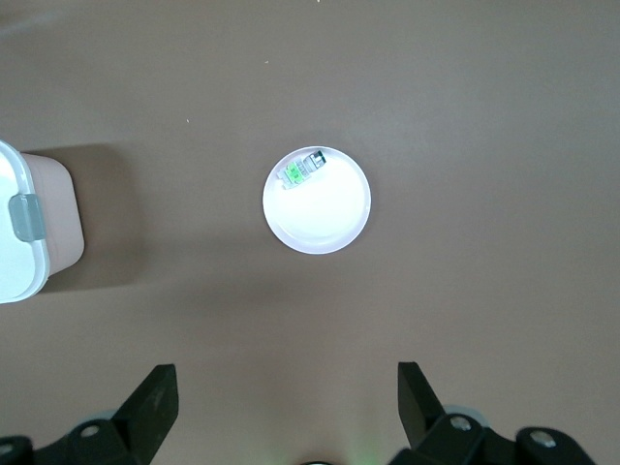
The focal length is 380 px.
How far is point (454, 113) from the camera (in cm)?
63.2
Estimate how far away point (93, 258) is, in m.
0.688
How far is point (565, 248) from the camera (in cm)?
66.2
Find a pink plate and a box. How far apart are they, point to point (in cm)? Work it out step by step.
Pink plate: pixel (319, 208), depth ≈ 66.1 cm
Box: pixel (30, 228), depth ≈ 52.0 cm
Gap in the image plane ≈ 40.8 cm
Depth gap = 66.1 - 52.0 = 14.1 cm
Total distance = √(gap in the image plane² + depth gap²) = √(40.8² + 14.1²) = 43.2 cm
